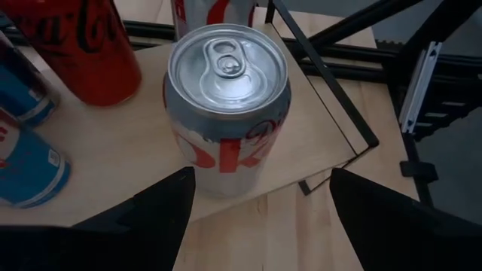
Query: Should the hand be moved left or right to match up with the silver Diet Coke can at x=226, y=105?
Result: left
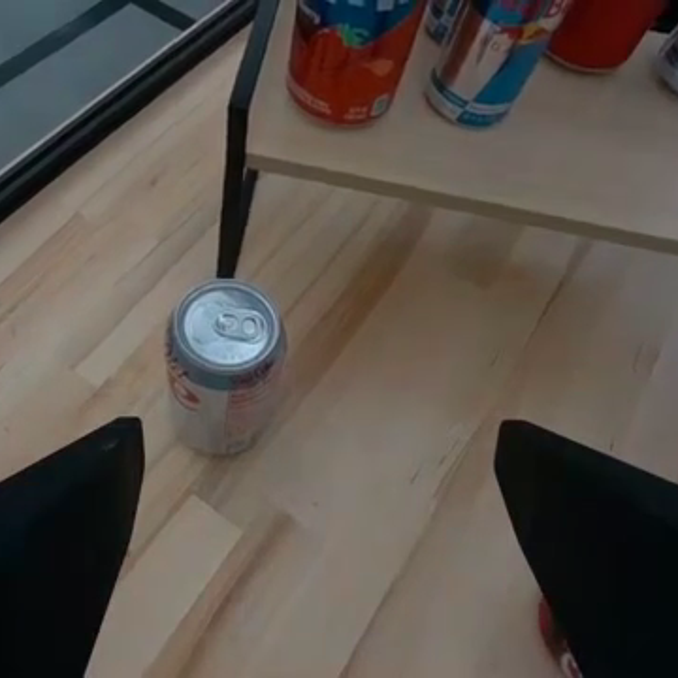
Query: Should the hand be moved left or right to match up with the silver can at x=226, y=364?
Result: left
